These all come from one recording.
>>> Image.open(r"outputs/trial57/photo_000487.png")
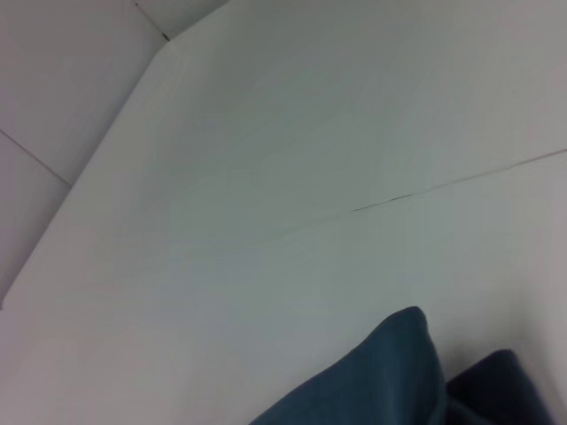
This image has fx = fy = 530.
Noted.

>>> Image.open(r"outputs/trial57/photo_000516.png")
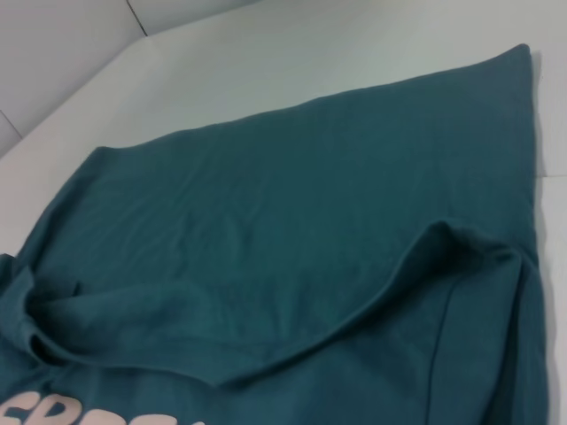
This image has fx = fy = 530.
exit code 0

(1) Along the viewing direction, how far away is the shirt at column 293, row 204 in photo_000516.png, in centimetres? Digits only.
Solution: 45.2
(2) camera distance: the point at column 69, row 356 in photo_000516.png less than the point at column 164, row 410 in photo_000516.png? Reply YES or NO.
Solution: NO
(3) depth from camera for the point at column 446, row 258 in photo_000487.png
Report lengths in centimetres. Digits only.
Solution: 29.9
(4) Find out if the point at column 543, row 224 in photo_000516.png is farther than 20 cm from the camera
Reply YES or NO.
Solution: YES
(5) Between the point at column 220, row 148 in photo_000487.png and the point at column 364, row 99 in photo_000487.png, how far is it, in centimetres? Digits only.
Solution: 18.8
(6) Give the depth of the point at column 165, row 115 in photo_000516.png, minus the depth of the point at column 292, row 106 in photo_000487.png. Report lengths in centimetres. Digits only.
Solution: 20.9
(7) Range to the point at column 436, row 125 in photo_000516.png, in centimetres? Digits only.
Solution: 45.7
